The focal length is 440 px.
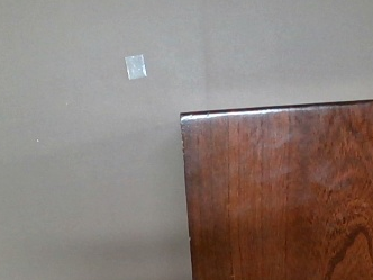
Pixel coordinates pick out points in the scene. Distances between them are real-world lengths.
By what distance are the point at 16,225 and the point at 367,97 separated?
1.676ft

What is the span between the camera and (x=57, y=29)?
1.938 ft

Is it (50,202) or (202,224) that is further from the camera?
(50,202)

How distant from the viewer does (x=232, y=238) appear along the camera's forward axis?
385 mm

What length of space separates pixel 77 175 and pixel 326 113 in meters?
0.348

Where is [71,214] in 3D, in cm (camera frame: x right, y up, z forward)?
(-15.8, -10.2, 59.4)

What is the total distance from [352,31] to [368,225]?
30.5 cm

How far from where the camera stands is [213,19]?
0.590m

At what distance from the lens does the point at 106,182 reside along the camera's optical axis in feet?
1.946

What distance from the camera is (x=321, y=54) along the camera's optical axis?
23.27 inches

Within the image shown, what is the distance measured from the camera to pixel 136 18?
590 mm

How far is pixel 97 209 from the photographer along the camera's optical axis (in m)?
0.593

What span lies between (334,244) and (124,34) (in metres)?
0.377

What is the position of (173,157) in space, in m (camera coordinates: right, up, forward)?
(-0.017, -0.025, 0.593)

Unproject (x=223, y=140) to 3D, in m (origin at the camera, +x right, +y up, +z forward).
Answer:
(0.033, -0.001, 0.384)

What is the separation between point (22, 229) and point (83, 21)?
0.291 meters

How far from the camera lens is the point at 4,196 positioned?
594 millimetres

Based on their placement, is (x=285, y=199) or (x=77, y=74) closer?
(x=285, y=199)

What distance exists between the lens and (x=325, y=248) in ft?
1.264

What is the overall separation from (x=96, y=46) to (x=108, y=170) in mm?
163

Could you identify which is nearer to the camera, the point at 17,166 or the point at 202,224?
the point at 202,224
